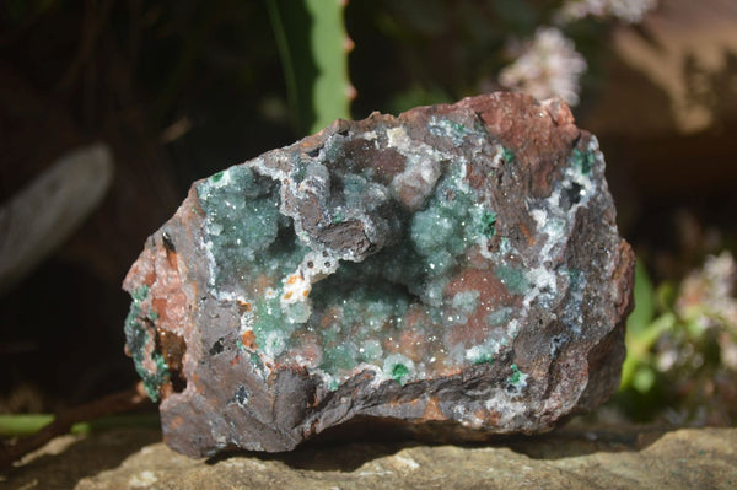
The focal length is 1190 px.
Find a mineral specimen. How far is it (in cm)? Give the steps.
Pixel: (389, 281)
Edges: (128, 340), (614, 233)
Size in pixels = √((614 − 128)² + (340 − 233)²) = 498 px
Physical size ≈ 11.8 cm
Depth = focal length × physical size ÷ size in pixels = 1190 × 11.8 ÷ 498 = 28.2 cm
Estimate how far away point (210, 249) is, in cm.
27.6
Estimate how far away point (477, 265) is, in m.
0.28
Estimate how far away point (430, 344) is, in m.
0.28
